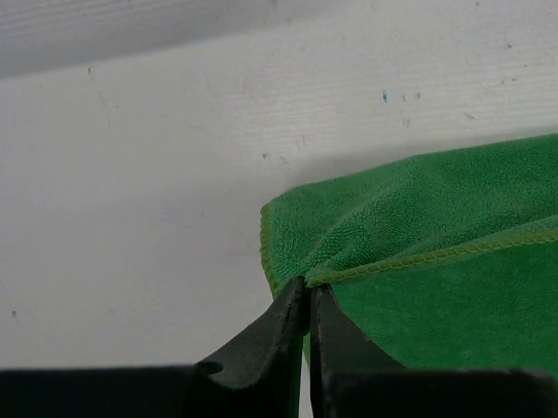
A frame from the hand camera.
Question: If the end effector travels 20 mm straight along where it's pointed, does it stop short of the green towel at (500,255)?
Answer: Yes.

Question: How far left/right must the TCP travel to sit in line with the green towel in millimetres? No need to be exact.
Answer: 101 right

